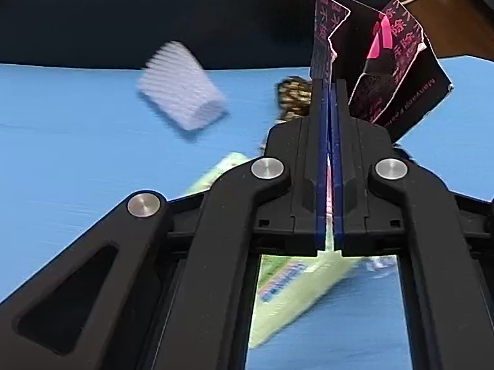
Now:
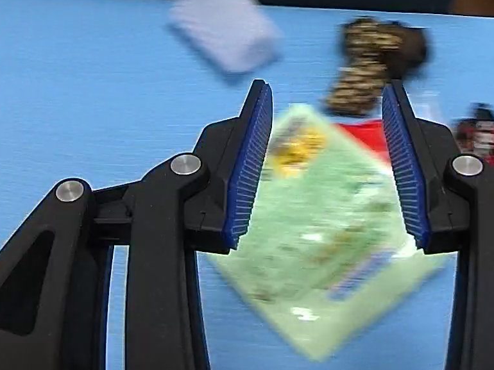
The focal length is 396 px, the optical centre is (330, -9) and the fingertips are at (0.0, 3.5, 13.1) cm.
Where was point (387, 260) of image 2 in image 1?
[302, 270]
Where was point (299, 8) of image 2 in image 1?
[246, 70]
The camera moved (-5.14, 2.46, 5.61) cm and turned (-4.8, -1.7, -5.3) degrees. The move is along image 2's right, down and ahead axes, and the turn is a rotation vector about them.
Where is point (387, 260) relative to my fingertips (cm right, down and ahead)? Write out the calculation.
In image 1: (302, 270)
Lens distortion: too large to triangulate
Depth ~ 15.3 cm
Right of the camera ~ 2.7 cm
Down from the camera ~ 12.6 cm
From the fingertips = (right, down, depth) - fingertips = (2.7, 12.6, 15.3) - (0.0, 3.5, 13.1) = (2.7, 9.1, 2.2) cm
Between the fingers? no
